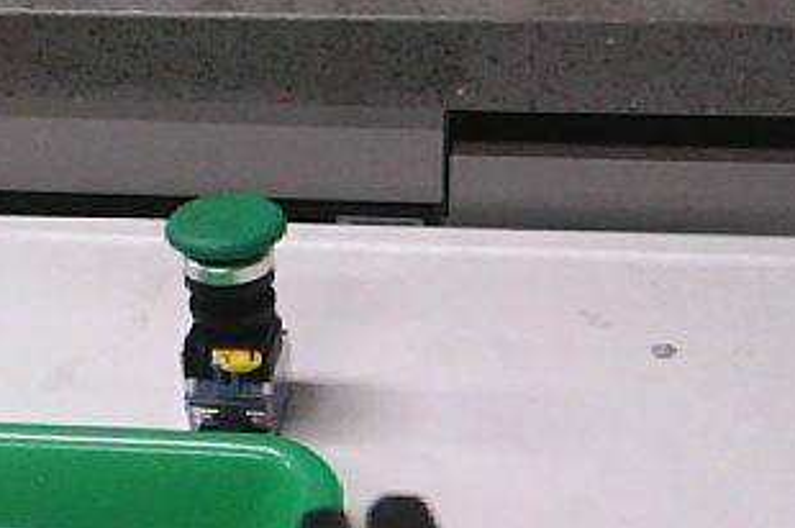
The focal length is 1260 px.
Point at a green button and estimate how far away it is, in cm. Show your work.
Position in the image: (232, 226)
Opposite edges: (167, 228), (283, 228)
Apparent span = 283 - 167 = 116 px
Actual span ≈ 3.6 cm
Depth = focal length · actual span / apparent span = 1260 · 3.6 / 116 = 39.1 cm
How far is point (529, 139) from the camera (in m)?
0.54
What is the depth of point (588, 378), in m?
0.45
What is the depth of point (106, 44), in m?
0.52
